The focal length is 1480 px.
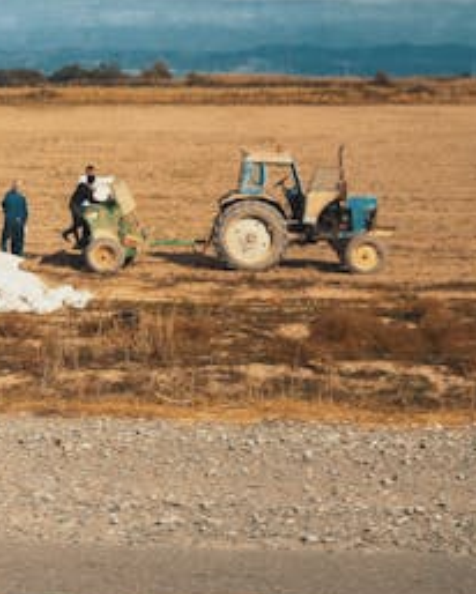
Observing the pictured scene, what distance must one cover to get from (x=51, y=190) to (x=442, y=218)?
10.6m

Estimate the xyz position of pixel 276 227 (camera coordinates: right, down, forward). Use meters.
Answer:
(0.61, -1.12, 24.00)

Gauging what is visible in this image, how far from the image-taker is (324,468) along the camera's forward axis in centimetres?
937

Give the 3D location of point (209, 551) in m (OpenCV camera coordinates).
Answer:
(-0.14, 1.25, 7.34)

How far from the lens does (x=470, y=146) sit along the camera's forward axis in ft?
178

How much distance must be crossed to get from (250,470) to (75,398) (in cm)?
449

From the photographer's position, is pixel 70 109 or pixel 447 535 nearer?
pixel 447 535

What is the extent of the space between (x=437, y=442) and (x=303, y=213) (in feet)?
46.6

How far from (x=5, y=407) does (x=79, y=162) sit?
35.6 meters

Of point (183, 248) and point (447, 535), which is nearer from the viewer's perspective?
point (447, 535)

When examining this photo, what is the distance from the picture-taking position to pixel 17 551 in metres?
7.25

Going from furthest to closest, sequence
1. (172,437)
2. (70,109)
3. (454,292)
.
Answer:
(70,109)
(454,292)
(172,437)

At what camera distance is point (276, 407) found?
514 inches

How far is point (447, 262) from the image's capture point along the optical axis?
26.4 metres

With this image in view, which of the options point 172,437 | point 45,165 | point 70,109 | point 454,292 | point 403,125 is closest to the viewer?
point 172,437

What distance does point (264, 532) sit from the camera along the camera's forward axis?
773 centimetres

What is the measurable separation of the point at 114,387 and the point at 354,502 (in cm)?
621

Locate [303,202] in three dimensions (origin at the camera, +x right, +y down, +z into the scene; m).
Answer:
(1.08, -1.56, 24.39)

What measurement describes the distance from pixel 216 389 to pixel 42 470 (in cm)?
555

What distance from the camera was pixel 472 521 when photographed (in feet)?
26.5

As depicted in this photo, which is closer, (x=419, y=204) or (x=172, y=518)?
(x=172, y=518)

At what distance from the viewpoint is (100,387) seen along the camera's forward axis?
47.1 feet

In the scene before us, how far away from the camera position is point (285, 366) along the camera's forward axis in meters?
16.5
